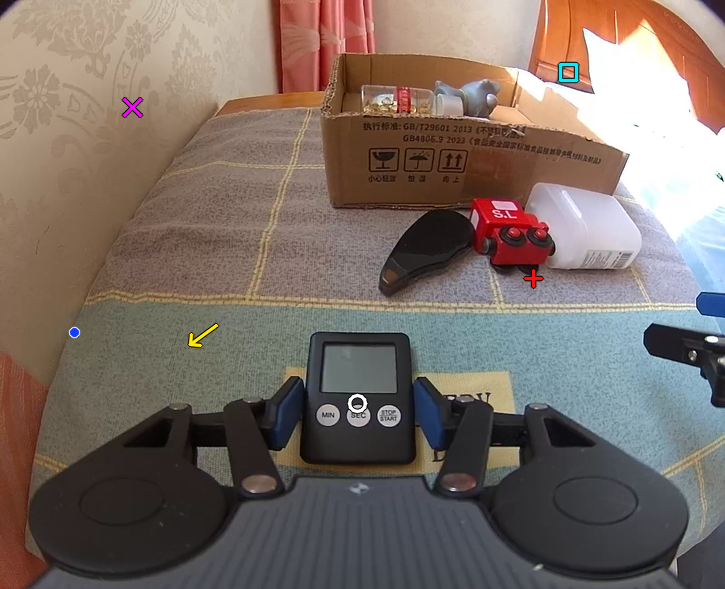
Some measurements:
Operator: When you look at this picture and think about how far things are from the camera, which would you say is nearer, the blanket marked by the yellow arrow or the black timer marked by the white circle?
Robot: The closer one is the black timer.
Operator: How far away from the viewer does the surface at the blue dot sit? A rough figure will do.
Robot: Close to 7 inches.
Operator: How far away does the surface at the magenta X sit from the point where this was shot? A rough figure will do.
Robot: I'd estimate 9 inches.
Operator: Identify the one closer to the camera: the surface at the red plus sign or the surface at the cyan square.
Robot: Closer: the surface at the red plus sign
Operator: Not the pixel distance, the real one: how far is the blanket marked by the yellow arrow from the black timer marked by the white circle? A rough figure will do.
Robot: Best guess: 4 inches.
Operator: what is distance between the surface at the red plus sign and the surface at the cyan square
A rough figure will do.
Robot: Straight line: 53 inches.
